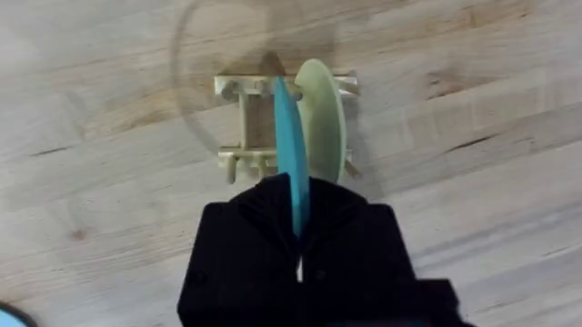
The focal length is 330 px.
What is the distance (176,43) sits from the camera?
0.933ft

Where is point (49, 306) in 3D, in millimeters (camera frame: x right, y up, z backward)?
(-250, -151, -338)

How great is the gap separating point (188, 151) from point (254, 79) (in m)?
0.092

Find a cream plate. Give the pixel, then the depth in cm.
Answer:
(324, 118), 22.6 cm

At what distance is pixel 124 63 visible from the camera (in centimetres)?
28.3

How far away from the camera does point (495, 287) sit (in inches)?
16.27

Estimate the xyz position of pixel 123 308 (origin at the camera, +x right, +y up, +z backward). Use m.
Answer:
(-0.181, -0.158, -0.350)

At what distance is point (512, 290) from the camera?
0.419m

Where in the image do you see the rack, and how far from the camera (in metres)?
[243,123], 0.303 metres

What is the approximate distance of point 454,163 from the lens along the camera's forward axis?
35.5 cm

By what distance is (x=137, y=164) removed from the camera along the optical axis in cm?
30.9

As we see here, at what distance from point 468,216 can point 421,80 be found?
0.556 feet

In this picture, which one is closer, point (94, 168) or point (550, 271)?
point (94, 168)

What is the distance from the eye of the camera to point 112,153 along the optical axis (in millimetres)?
303

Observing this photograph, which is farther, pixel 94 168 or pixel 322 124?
pixel 94 168

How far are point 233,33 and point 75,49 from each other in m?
0.131

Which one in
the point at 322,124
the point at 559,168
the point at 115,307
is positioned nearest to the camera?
the point at 322,124

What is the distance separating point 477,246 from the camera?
0.391m

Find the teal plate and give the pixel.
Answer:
[290,149]

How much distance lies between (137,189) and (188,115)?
8.7 cm
